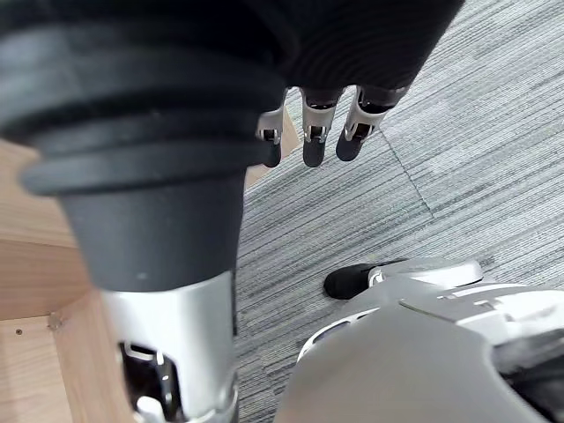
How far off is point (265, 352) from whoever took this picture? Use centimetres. About 60.3cm.
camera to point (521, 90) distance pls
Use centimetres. About 54.6cm.
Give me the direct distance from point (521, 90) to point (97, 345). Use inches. About 42.8in.
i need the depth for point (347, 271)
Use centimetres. About 56.9cm.
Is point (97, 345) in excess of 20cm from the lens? Yes.
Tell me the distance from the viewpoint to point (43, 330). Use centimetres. About 61.5cm.
